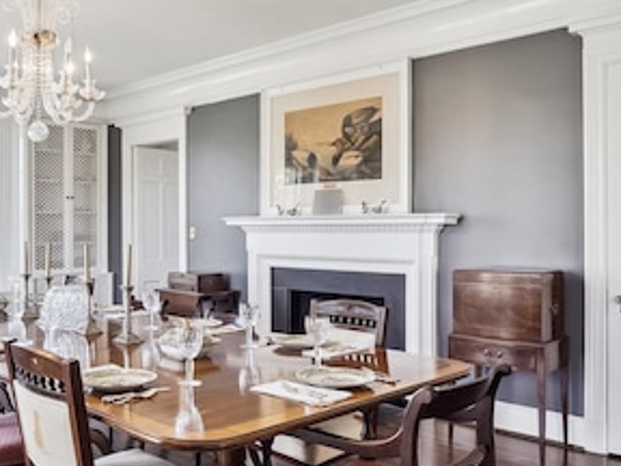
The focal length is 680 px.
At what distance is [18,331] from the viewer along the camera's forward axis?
9.80 ft

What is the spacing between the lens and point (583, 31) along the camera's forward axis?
13.3 ft

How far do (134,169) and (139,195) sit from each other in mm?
269

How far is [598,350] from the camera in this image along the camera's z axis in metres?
4.02

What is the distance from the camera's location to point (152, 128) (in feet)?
21.4

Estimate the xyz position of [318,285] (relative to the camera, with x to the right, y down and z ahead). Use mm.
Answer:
(30, 398, 5163)

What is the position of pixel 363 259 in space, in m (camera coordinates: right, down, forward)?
(0.34, 0.19, 4.88)

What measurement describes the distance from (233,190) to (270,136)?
64cm

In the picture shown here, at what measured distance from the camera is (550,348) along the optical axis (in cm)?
389

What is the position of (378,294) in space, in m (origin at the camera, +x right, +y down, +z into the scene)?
(0.44, 0.43, 4.86)

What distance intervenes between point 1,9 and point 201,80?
82.2 inches

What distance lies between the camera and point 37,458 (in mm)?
1898

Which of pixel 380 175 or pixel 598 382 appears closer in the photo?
pixel 598 382

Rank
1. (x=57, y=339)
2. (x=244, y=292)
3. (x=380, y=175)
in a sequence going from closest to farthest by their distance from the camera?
(x=57, y=339) < (x=380, y=175) < (x=244, y=292)

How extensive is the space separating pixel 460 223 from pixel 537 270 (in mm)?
631

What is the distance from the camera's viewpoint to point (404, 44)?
15.5 ft

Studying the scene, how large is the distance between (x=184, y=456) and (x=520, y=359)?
73.5 inches

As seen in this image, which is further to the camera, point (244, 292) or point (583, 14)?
point (244, 292)

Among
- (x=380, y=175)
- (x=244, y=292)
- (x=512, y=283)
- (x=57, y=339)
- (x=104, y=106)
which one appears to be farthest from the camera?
(x=104, y=106)

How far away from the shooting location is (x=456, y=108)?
15.0ft

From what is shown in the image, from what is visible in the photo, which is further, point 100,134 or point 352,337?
point 100,134

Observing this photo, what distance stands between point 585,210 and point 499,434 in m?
1.43

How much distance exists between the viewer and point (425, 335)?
4.59 metres
